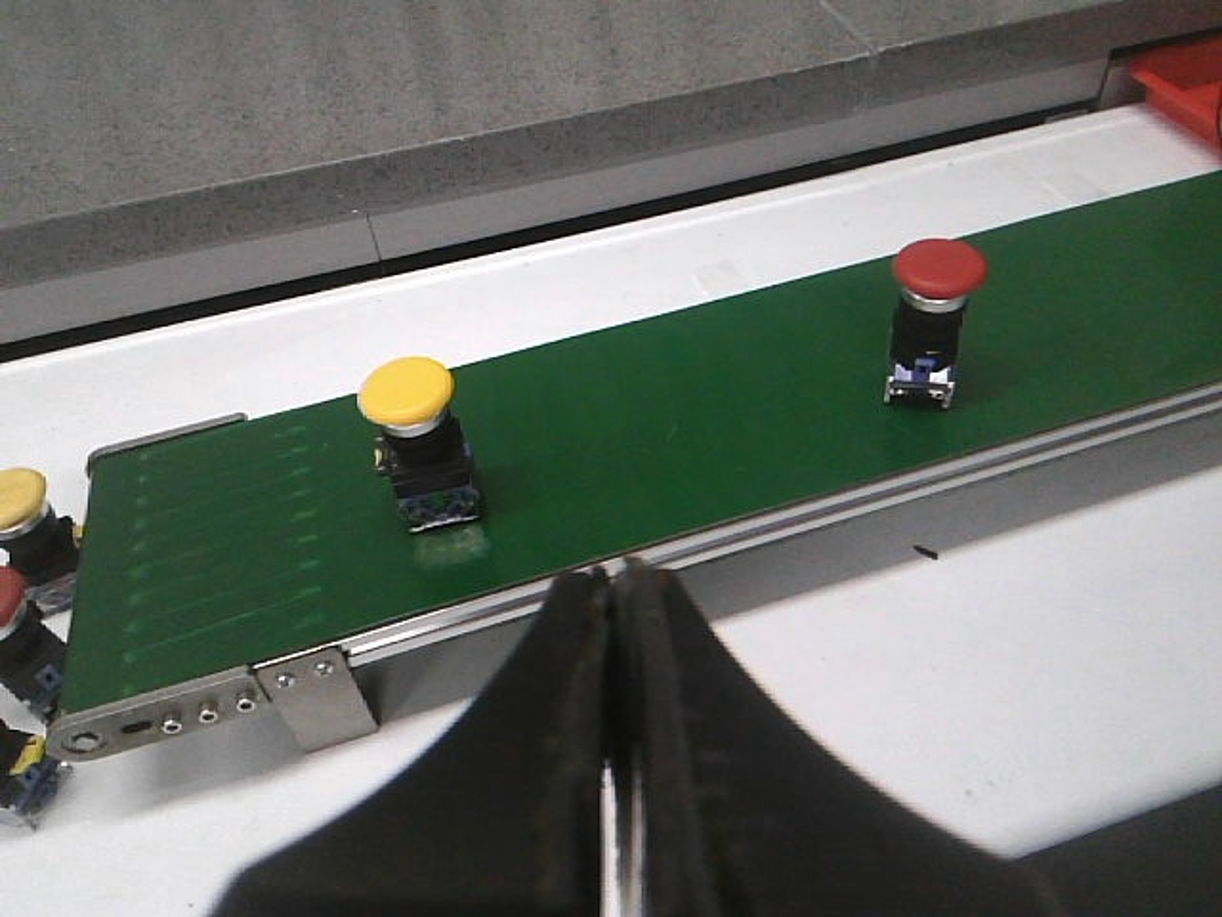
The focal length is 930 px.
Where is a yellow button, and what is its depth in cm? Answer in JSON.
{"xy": [409, 390], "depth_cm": 37.4}
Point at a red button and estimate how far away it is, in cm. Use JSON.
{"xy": [940, 268], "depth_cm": 39.9}
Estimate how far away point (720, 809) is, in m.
0.068
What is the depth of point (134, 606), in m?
0.401
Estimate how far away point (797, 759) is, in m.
0.075
